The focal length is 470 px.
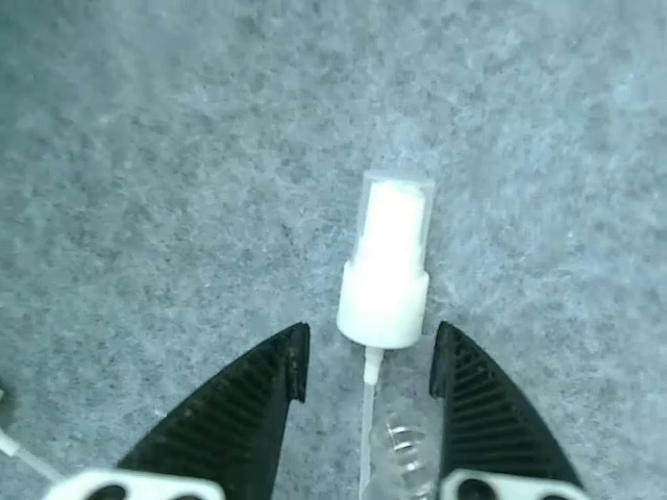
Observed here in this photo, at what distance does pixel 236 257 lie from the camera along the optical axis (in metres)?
0.135

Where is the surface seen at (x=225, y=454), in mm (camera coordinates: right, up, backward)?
(-20, -35, -80)

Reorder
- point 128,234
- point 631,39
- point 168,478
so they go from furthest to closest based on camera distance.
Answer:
point 128,234 → point 631,39 → point 168,478

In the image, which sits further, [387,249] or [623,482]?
[623,482]

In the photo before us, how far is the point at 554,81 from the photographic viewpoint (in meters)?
0.113

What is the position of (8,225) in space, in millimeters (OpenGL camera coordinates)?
(-99, 7, -139)

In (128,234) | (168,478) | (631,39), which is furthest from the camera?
(128,234)

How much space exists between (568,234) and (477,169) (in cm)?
3.0

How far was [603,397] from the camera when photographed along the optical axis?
0.136 metres

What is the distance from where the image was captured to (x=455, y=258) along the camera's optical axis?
12.9cm

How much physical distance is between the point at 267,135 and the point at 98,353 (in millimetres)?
90

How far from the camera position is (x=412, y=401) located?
145mm

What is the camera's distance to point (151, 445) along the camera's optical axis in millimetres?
81

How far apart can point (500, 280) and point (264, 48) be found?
0.087 meters

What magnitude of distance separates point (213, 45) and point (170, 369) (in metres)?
0.097

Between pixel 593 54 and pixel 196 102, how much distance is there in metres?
0.098

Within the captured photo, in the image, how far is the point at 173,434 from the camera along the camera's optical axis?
84mm

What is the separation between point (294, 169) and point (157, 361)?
7.7cm

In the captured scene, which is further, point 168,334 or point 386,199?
point 168,334

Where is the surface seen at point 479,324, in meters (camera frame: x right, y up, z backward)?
(0.038, -0.021, -0.134)

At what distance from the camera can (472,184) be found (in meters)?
0.122

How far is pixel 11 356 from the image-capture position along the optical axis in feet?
0.506

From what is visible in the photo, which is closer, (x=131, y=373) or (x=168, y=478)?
(x=168, y=478)
